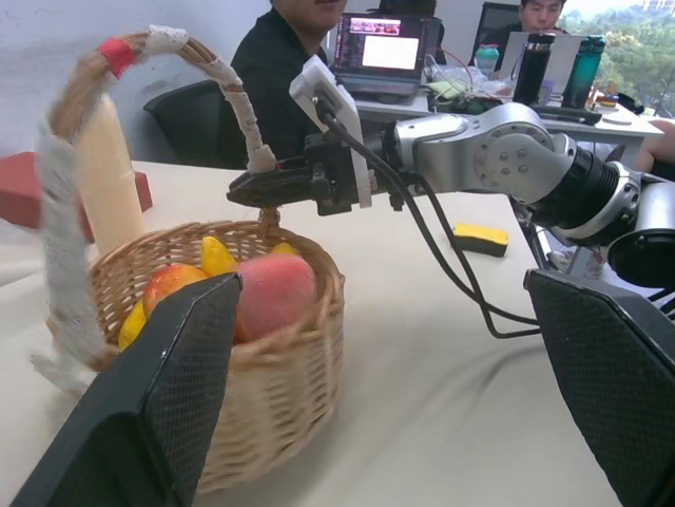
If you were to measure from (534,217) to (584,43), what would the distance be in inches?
41.01

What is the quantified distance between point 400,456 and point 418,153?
0.733ft

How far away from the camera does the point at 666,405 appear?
0.061 m

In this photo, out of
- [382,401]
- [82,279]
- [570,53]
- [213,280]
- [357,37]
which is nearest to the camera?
[213,280]

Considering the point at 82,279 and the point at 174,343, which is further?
the point at 82,279

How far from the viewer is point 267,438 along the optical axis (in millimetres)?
235

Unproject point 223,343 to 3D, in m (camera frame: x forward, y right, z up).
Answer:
(0.088, -0.024, -0.019)

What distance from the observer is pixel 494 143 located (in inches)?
11.63

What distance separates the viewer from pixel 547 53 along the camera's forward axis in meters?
1.152

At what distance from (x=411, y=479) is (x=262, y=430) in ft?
0.401

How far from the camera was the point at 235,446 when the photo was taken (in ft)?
0.747

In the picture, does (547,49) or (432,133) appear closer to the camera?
(432,133)

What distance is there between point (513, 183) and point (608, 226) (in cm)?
8.1

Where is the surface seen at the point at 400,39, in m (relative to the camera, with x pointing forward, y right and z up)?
(1.388, 0.215, 0.725)

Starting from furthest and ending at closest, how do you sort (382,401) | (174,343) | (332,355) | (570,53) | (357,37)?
(357,37) → (570,53) → (382,401) → (332,355) → (174,343)

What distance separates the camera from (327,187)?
0.310 meters

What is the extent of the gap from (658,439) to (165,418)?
0.074 m

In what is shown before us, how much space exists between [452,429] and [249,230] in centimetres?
23.5

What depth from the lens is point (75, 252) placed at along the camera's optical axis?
0.570 ft

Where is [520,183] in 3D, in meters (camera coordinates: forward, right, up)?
(0.307, 0.136, 0.053)

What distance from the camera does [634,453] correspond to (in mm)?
67

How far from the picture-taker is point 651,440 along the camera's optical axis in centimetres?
6.3

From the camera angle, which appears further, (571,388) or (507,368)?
(507,368)
